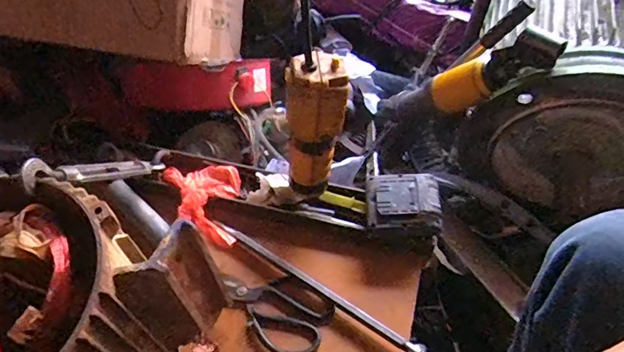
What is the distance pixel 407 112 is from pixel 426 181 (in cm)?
28.8

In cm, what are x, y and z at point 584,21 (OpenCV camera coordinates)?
(40.9, -23.2, 70.8)

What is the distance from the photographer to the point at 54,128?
75.7 cm

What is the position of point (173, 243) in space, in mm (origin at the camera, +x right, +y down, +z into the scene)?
(-122, 60, 415)

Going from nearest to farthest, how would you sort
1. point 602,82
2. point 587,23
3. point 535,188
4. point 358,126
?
1. point 602,82
2. point 587,23
3. point 535,188
4. point 358,126

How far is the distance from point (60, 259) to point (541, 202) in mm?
755

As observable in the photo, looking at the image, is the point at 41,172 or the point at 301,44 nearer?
the point at 41,172

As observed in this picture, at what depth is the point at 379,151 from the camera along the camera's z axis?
882 millimetres

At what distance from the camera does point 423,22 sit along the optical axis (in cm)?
96.7

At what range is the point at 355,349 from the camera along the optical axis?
1.829ft

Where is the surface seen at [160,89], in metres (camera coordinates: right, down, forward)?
(-0.244, -0.139, 0.757)

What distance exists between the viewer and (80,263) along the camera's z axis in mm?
438

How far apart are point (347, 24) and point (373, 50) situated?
7.8cm

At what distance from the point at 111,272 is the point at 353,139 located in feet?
2.05

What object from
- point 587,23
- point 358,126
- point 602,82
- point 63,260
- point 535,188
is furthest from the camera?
point 358,126

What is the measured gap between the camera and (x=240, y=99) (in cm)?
76.3

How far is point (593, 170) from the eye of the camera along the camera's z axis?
0.76m

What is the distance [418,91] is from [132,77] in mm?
498

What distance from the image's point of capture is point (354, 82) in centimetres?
94.2

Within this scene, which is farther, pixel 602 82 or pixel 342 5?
pixel 342 5

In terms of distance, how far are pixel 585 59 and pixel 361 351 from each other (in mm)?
500

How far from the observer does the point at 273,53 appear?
1.04m

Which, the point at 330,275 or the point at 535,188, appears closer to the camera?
the point at 330,275
